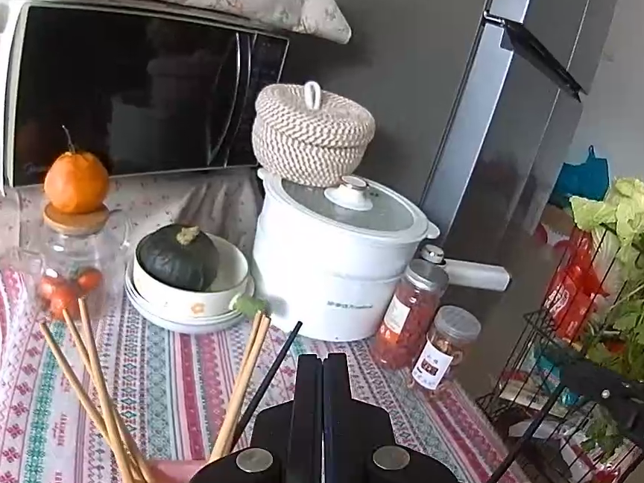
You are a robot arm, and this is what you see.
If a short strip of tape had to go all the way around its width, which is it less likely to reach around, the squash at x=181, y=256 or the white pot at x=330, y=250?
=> the white pot
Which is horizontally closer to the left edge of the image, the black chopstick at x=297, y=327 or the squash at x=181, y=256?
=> the squash
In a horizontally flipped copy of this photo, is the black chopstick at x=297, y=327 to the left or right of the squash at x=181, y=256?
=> left
